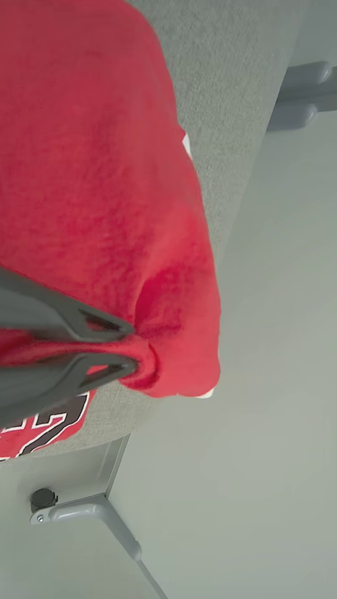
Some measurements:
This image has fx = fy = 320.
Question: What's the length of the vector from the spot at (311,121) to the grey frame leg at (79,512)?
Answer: 95.1 centimetres

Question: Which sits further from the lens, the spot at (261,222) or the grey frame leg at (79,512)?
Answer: the grey frame leg at (79,512)

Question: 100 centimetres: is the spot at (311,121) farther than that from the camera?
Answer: no

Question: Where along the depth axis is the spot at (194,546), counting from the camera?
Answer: 56.5 centimetres

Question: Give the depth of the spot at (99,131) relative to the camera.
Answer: 12.5 centimetres

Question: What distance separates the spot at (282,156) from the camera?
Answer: 61.2 centimetres

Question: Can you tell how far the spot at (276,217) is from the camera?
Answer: 59.4 centimetres

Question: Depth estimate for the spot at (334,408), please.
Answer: 46.2 centimetres

